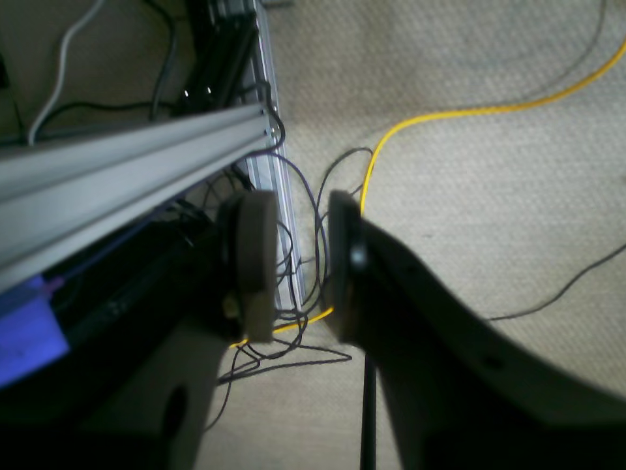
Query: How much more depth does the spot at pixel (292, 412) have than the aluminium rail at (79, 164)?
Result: 28.7 inches.
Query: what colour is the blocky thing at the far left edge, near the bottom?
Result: it's a bluish purple.
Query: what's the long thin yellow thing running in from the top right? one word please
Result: cable
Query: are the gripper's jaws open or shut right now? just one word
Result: open
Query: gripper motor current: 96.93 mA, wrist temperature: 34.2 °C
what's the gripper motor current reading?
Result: it's 96.93 mA
